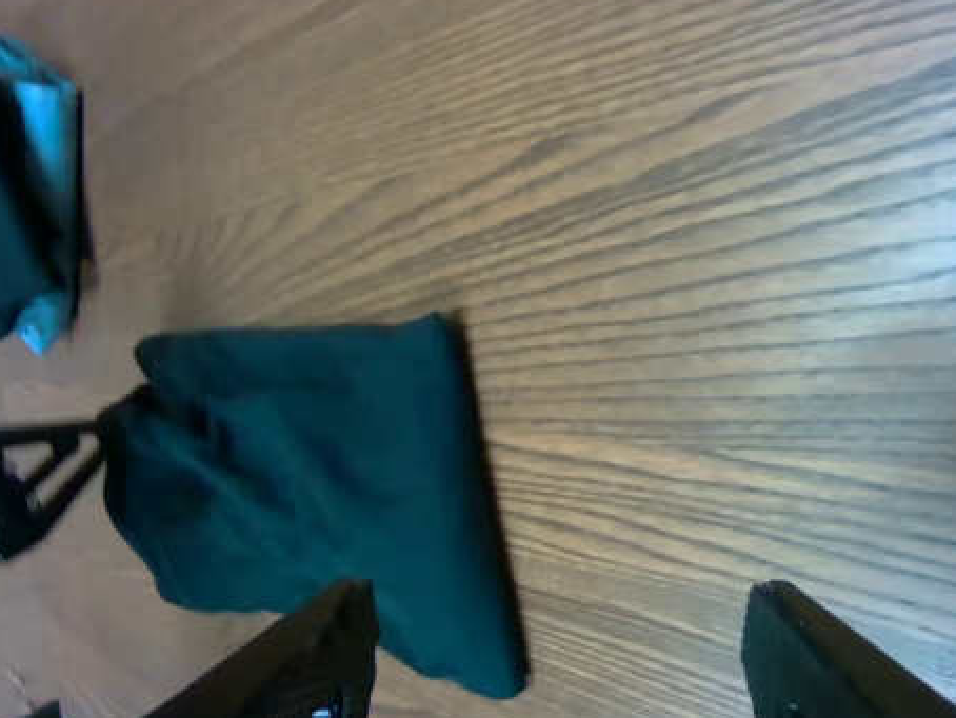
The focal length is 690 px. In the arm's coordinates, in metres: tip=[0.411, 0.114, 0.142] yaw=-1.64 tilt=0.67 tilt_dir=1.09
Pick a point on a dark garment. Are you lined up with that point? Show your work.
Dark garment: pixel (295, 445)
Going straight down, the gripper lands at: (842, 409)
Gap right in the picture ≈ -0.247 m
Gap up in the picture ≈ -0.049 m
Picture right, in the arm's axes = (cos(yaw), sin(yaw)) = (cos(-1.64), sin(-1.64)) = (-0.069, -0.998)
Picture up, in the arm's axes = (-sin(yaw), cos(yaw)) = (0.998, -0.069)
Move = gap right × picture right + gap up × picture up = -0.247 × (-0.069, -0.998) + (-0.049) × (0.998, -0.069) = (-0.032, 0.250) m
Goal = tip + move = (0.411, 0.114) + (-0.032, 0.250) = (0.379, 0.364) m
Distance to move = √((-0.032)² + 0.250²) = 0.252 m
Lined up (within 0.02 m)? 0.252 ≥ 0.02, so no
